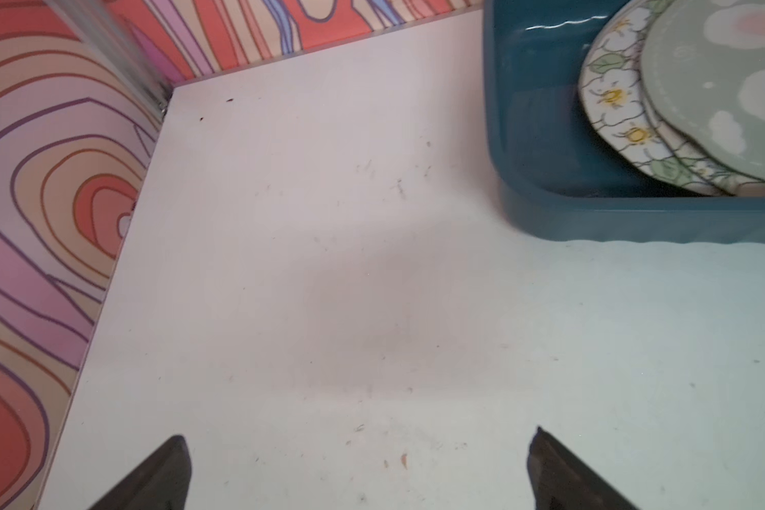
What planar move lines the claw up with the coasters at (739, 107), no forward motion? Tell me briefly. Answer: That's 9.8 inches right and 2.8 inches up.
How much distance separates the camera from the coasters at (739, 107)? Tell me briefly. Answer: 8.7 inches.
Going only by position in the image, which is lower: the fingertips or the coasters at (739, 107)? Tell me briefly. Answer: In the image, the fingertips appear lower than the coasters at (739, 107).
